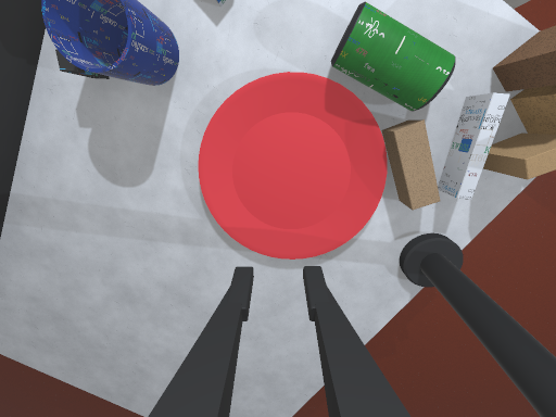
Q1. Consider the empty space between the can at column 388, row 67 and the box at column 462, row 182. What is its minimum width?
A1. 2.3 inches

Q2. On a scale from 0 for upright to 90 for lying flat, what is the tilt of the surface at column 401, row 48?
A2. 83 deg

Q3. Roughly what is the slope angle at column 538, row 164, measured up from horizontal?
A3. 0 deg

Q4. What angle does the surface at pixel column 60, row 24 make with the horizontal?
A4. 90 deg

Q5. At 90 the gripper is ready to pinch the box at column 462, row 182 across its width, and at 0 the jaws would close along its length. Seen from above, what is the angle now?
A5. 85 deg

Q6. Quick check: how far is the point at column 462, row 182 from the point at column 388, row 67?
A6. 6.9 inches

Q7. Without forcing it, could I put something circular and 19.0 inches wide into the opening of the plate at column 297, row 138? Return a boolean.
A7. False

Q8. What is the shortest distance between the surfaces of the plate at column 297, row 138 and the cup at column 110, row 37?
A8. 3.0 inches

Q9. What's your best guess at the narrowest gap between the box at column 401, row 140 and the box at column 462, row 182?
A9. 0.7 inches

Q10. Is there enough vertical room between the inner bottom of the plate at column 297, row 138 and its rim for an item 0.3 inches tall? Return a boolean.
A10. True

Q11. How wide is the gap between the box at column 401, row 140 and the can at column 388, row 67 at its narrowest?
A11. 0.5 inches

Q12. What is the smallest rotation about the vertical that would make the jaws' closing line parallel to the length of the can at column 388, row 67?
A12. 27 deg

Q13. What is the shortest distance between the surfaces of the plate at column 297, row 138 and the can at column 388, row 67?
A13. 0.5 inches

